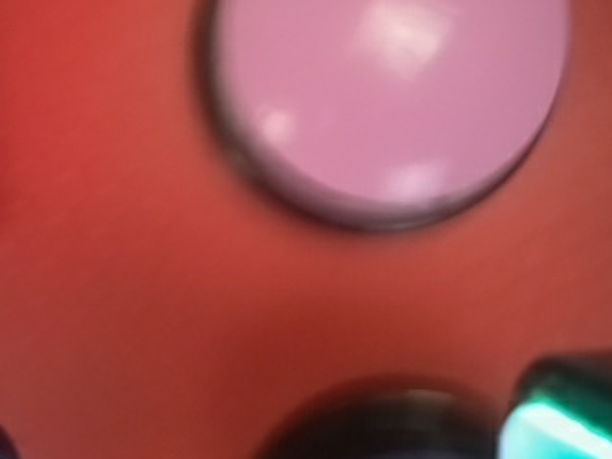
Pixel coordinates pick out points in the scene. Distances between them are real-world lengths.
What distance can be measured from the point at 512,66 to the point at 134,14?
0.317 feet

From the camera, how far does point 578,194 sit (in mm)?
174

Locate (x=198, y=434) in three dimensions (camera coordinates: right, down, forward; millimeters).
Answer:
(-29, 56, 172)

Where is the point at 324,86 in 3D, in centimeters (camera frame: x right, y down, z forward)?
(0.4, -3.1, 13.7)

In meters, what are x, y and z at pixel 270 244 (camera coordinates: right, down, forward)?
(-0.009, 0.004, 0.171)

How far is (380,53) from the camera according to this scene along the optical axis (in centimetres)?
13.8

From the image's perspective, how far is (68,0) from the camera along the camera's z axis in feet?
0.543

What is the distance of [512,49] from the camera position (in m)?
0.140

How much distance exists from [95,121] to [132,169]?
0.016m

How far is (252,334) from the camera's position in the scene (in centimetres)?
17.1

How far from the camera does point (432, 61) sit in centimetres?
13.9

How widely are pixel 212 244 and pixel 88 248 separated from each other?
0.109 ft

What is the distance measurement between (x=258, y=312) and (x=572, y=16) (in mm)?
116

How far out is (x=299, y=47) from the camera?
137 mm

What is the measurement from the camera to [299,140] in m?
0.138

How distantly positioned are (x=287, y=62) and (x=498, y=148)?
50mm

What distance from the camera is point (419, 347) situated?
0.570ft

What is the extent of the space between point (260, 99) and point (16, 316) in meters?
0.091
